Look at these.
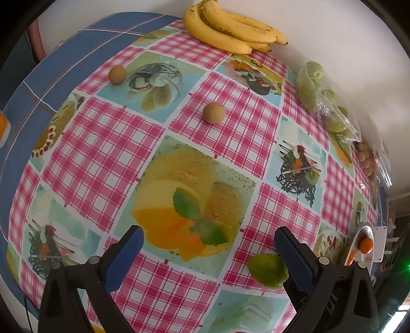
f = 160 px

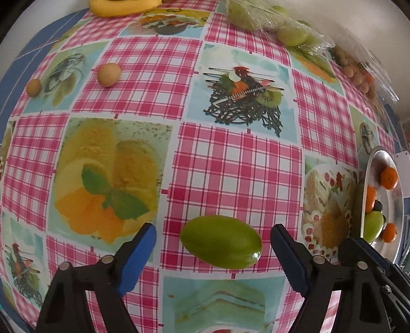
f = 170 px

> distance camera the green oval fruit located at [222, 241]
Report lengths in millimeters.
96
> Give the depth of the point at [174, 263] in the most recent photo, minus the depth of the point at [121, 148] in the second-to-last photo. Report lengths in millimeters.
-30
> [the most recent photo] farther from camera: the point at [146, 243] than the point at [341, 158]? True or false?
false
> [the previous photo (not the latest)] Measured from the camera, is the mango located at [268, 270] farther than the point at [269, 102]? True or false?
false
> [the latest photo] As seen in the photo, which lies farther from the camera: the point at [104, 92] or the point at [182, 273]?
point at [104, 92]
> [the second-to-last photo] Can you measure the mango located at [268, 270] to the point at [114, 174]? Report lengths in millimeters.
179
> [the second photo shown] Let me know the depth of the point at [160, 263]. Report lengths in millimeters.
114
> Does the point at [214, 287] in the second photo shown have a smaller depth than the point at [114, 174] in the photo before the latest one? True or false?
true
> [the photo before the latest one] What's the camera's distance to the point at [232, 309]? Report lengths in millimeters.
133
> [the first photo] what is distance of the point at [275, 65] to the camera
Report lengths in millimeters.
259
